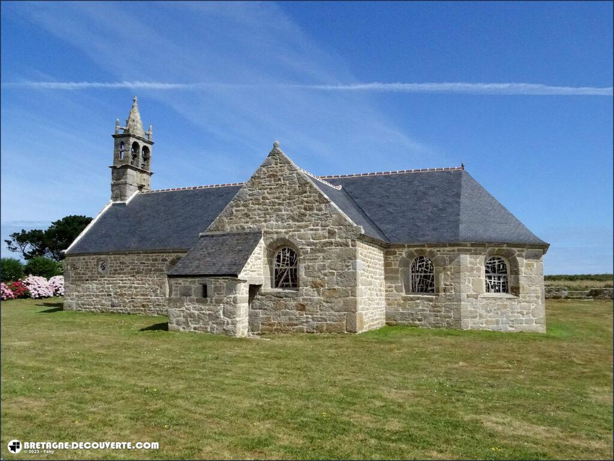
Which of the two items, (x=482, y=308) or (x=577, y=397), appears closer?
(x=577, y=397)

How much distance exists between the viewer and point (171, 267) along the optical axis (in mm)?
23094

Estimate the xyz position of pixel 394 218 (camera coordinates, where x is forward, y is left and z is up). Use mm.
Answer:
(20359, -3645, 485)

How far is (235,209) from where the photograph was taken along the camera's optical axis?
18781 mm

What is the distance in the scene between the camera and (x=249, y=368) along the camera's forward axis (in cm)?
1098

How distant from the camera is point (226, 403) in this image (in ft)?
26.8

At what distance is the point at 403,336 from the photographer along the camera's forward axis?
16.3 m

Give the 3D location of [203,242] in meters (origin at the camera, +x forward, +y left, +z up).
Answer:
(18.72, 3.95, -0.45)

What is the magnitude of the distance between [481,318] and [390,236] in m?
4.58

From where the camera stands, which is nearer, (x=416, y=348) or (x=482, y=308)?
(x=416, y=348)

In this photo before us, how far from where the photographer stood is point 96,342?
14.0 metres

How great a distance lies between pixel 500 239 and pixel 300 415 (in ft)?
43.5

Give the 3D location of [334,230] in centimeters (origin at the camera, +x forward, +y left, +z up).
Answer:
(1711, -97, 1)

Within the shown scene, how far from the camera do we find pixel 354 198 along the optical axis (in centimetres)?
2233

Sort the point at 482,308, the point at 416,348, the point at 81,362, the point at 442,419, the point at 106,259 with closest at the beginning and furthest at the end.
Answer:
the point at 442,419 < the point at 81,362 < the point at 416,348 < the point at 482,308 < the point at 106,259

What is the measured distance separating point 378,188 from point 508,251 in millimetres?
6503

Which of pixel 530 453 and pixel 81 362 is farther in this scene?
pixel 81 362

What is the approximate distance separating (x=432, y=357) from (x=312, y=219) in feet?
22.2

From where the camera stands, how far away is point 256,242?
1770 cm

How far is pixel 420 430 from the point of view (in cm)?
702

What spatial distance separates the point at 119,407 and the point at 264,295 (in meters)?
10.3

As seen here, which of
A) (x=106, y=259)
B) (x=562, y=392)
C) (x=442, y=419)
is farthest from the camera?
(x=106, y=259)

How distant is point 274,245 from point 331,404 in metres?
10.3
